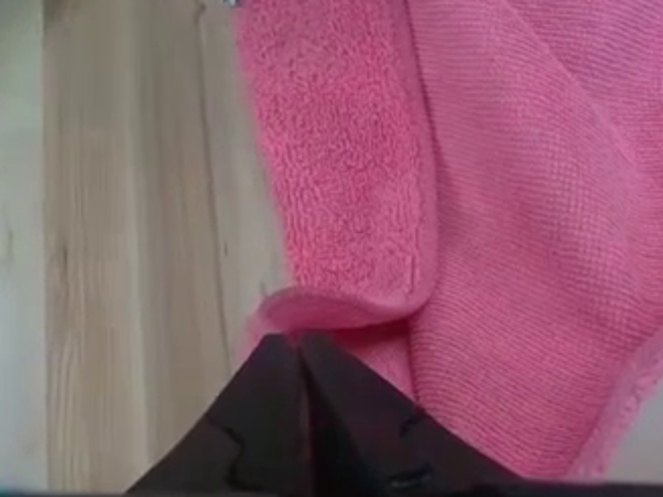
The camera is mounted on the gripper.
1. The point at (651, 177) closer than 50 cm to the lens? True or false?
True.
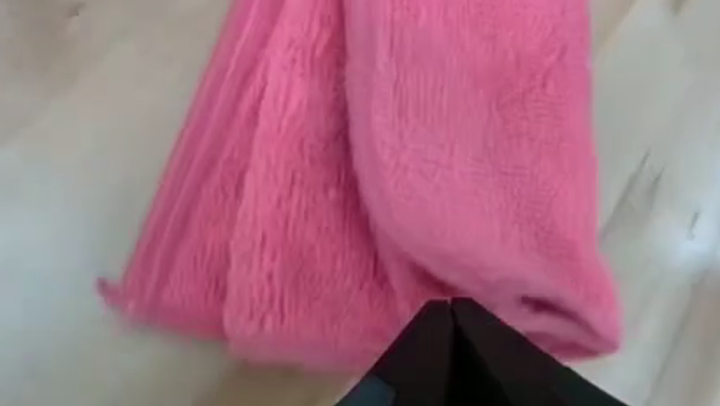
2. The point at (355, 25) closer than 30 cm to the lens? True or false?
True.
